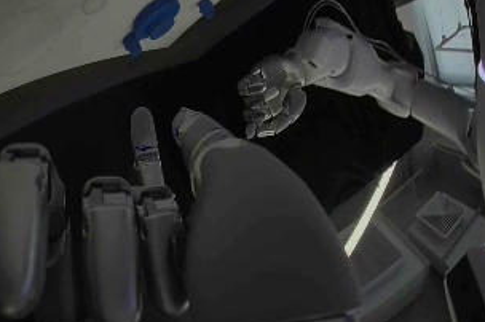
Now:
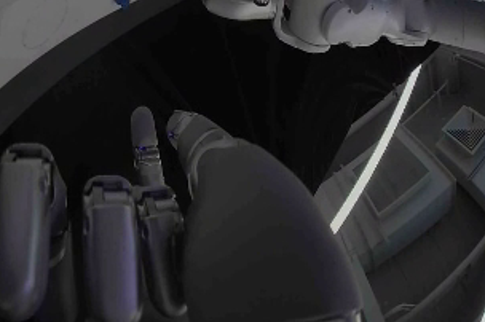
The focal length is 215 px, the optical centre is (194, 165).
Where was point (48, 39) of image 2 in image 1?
[25, 70]
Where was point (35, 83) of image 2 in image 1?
[3, 121]
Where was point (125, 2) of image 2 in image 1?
[135, 49]
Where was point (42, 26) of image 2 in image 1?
[17, 49]
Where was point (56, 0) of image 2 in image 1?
[45, 17]
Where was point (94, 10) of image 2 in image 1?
[95, 48]
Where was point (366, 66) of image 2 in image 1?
[352, 155]
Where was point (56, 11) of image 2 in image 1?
[42, 34]
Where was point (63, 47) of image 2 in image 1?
[45, 84]
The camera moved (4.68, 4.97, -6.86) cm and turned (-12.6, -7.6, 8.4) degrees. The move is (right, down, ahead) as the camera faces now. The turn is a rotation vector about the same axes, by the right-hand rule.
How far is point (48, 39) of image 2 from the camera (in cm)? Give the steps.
Match in image 1: (25, 70)
Lens distortion: too large to triangulate
Depth ≈ 21.6 cm
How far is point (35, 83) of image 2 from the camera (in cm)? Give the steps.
Match in image 1: (3, 121)
Lens distortion: too large to triangulate
Depth ≈ 27.7 cm
